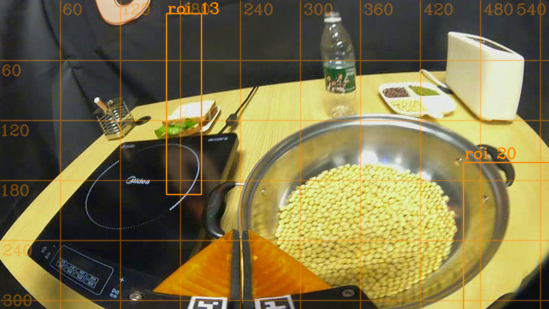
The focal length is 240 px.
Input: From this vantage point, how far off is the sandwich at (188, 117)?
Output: 44.6 cm
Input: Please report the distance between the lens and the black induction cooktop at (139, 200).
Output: 25.4 cm
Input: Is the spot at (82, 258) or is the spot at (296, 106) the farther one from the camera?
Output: the spot at (296, 106)
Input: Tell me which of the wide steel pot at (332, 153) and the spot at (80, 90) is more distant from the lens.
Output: the spot at (80, 90)
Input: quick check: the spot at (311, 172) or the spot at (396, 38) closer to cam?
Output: the spot at (311, 172)
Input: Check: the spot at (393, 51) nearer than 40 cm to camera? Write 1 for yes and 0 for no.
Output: 0
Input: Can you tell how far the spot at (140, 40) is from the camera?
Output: 60.0 cm
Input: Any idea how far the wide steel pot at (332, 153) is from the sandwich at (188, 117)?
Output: 30.5 cm
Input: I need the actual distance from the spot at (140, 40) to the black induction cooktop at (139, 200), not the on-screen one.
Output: 66.8 cm
